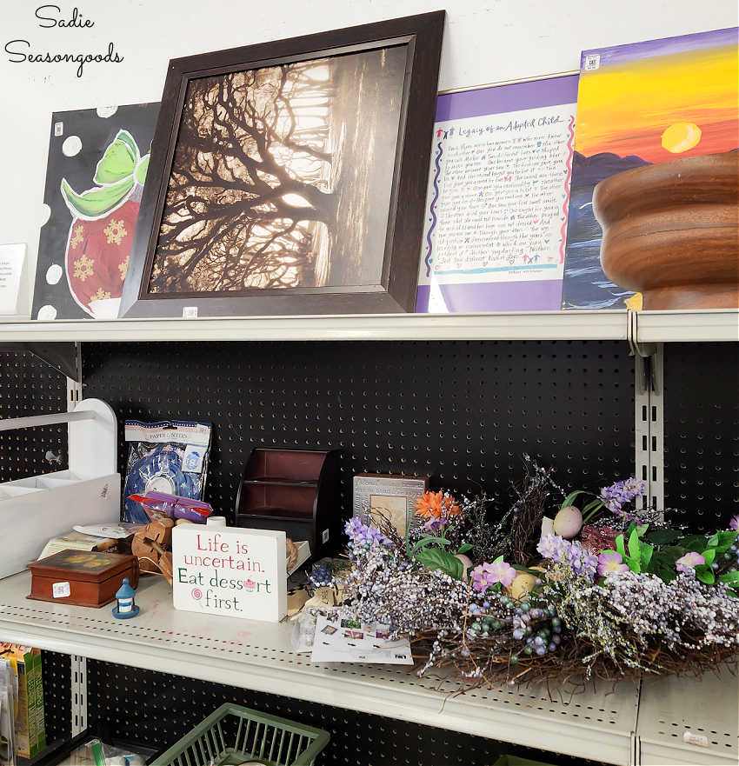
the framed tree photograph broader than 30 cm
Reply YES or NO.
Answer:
YES.
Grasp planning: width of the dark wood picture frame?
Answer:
Roughly 60 cm.
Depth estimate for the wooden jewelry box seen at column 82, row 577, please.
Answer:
183 cm or so.
